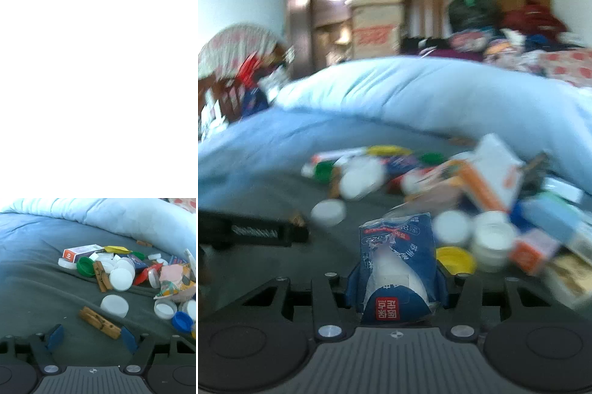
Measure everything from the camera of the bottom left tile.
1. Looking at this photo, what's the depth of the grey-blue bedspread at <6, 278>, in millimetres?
199 millimetres
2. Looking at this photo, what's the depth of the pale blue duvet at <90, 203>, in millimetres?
465 millimetres
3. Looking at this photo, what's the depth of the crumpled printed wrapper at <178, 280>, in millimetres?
196 millimetres
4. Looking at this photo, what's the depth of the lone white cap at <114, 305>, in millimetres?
189 millimetres
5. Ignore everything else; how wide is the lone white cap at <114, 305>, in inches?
1.5 inches
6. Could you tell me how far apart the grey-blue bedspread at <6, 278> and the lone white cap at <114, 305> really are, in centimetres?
17.9 centimetres
